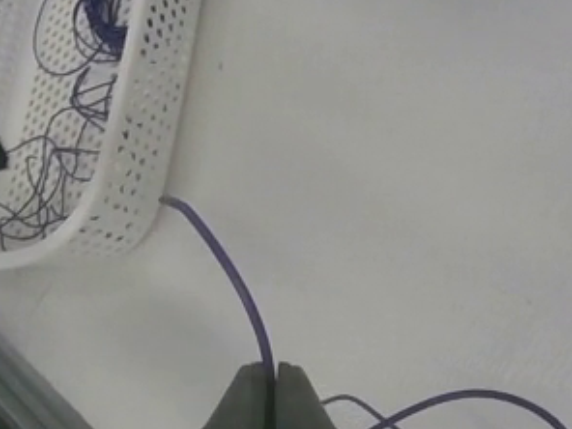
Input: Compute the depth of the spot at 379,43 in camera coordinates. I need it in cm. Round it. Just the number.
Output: 51
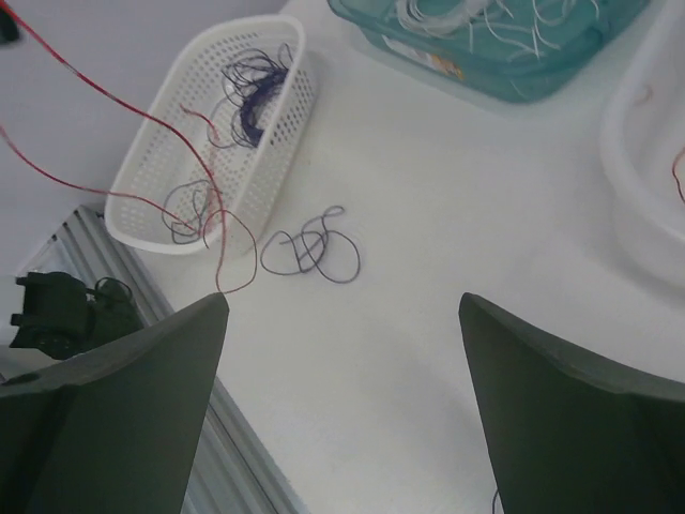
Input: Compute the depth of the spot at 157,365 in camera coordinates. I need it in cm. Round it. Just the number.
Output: 10
